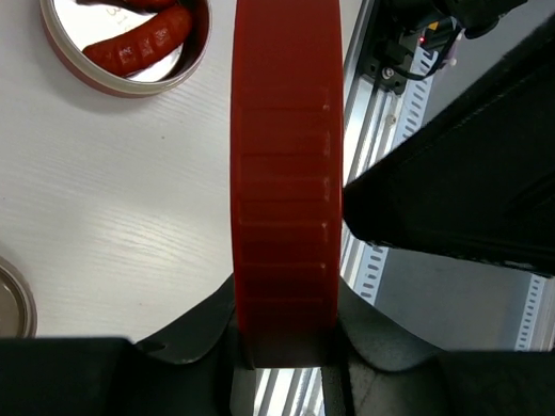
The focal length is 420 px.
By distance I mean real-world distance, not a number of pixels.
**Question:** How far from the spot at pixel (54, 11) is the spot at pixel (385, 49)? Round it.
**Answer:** 33cm

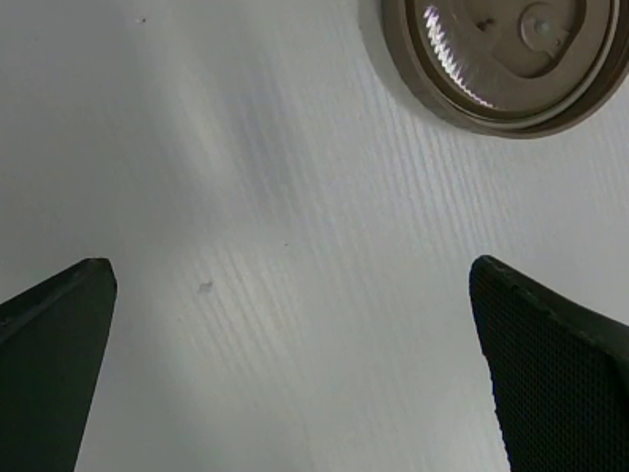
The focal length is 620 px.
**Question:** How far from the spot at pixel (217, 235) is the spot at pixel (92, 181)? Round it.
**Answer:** 5cm

